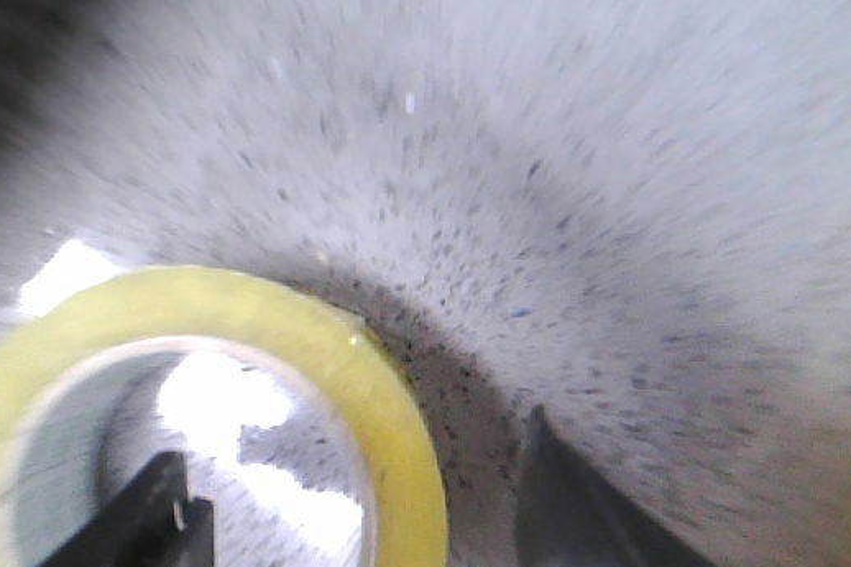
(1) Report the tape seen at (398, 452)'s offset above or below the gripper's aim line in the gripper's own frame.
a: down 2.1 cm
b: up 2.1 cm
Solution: a
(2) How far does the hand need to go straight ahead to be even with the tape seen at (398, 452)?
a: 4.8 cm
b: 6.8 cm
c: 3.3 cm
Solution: a
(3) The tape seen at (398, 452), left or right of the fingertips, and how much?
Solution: right 0.8 cm
